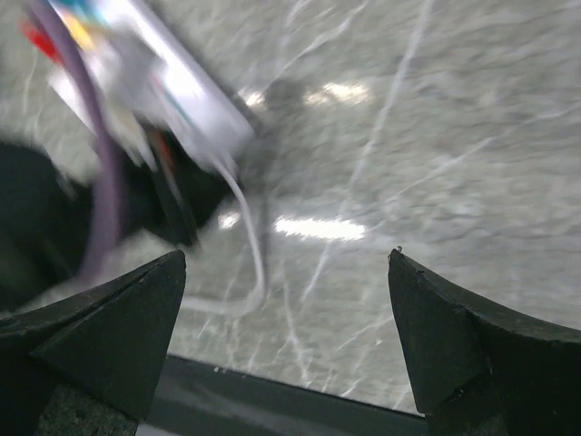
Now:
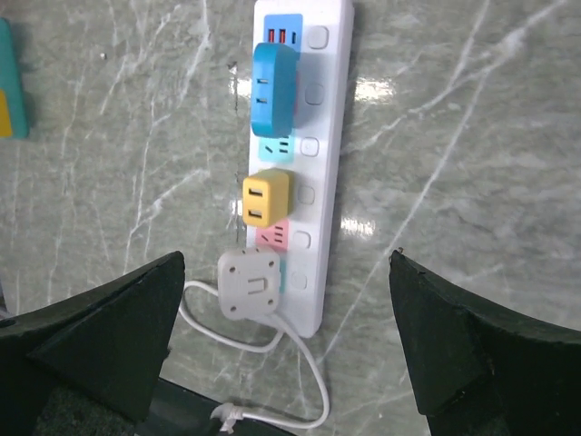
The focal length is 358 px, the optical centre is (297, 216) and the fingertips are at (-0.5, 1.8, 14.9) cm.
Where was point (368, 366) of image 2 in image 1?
[360, 285]
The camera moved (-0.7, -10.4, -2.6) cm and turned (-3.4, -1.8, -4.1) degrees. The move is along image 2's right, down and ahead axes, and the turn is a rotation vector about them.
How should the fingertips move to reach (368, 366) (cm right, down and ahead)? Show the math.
In image 1: (360, 285)
Lens distortion: small
Without the rotation = (360, 285) rotated by (3.4, 1.8, 4.1) degrees = (367, 268)
Parallax in y = 268 - 366 = -98 px
Pixels from centre = 268 - 216 = 52 px
Depth = (focal length * move down - pixels from centre * move ahead) / parallax = (358 * (-10.4) - 52 * (-2.6)) / (-98) = (-3723.2 - (-135.2)) / (-98) = -3588 / (-98) = 36.6 cm
Right of the camera = (x - centre x) * depth / focal length = (368 - 297) * 36.6 / 358 = 7.3 cm
Down from the camera = (y - centre y) * depth / focal length = (366 - 216) * 36.6 / 358 = 15.3 cm
Offset = (right, down, depth) - fingertips = (7.3, 15.3, 36.6) - (-0.5, 1.8, 14.9) = (7.8, 13.5, 21.7) cm
Is that point where the fingertips would close? no
